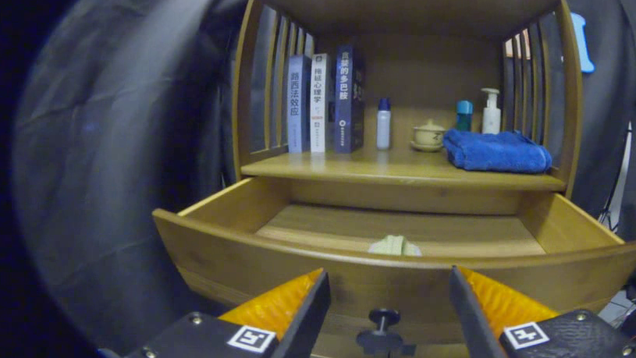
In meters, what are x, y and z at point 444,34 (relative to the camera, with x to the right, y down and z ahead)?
(0.299, -0.446, 0.509)

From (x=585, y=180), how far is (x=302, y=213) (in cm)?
96.5

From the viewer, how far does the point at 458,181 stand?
313 mm

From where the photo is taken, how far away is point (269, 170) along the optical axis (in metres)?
0.41

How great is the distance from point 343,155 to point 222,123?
50.0cm

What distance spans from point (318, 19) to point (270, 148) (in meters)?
0.38

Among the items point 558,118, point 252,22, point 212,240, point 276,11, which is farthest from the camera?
point 558,118

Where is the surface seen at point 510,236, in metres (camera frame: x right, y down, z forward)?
(0.322, 0.119, 0.340)

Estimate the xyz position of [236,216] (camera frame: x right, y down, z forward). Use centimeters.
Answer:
(-13.1, 6.5, 38.7)

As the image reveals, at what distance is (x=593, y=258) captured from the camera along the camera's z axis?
103 millimetres

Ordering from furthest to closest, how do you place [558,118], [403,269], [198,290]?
[558,118] > [198,290] > [403,269]

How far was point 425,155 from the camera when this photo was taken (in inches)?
20.53

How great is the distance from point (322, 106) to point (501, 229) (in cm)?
46.0

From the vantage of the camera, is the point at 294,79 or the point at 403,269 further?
the point at 294,79

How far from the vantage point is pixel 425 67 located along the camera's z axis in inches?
22.43

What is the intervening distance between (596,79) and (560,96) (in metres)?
0.23

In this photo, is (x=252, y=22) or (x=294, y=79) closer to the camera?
(x=252, y=22)

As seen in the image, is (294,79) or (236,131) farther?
(294,79)

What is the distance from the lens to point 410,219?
17.91 inches

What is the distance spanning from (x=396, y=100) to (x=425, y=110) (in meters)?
0.08

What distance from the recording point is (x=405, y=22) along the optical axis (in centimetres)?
48.5

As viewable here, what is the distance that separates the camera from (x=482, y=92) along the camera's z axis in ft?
1.74

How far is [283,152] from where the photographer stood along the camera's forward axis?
0.56 meters
